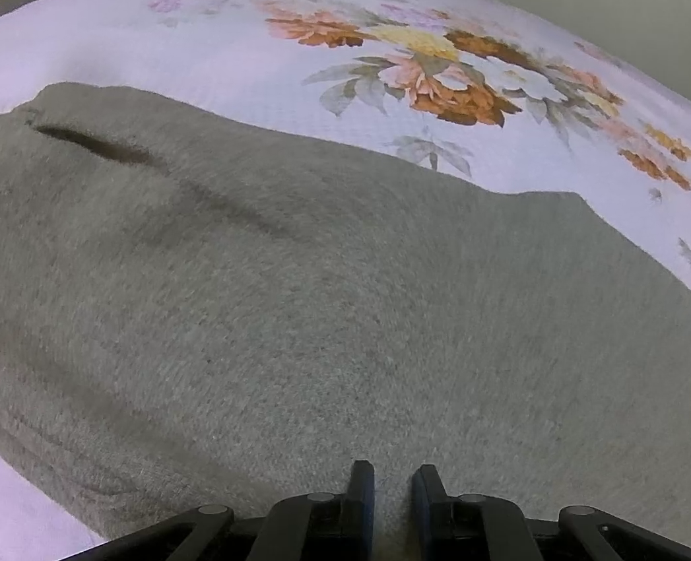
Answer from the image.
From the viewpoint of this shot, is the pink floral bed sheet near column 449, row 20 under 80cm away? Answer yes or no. Yes
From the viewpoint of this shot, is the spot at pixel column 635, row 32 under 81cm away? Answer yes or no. No
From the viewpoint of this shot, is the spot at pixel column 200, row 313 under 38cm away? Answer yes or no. Yes
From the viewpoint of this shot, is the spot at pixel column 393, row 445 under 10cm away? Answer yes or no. No
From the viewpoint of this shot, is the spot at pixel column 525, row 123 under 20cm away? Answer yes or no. No
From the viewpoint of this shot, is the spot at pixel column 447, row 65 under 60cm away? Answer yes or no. Yes
